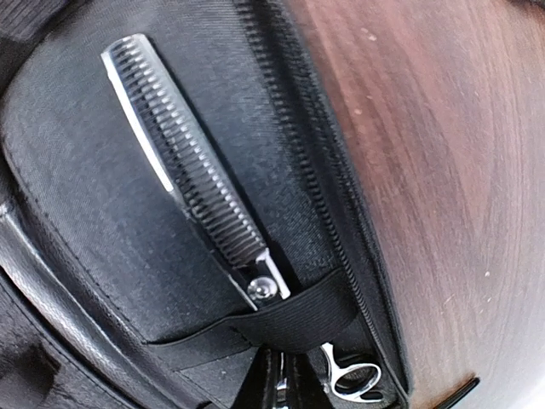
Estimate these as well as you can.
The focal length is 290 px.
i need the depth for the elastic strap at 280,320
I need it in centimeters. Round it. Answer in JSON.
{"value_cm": 9}
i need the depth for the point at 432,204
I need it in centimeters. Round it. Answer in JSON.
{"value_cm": 9}
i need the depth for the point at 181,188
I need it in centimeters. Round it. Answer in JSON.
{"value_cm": 7}
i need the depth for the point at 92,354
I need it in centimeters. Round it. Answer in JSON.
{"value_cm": 9}
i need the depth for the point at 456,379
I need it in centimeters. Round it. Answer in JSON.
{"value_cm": 15}
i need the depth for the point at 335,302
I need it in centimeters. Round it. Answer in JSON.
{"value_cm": 9}
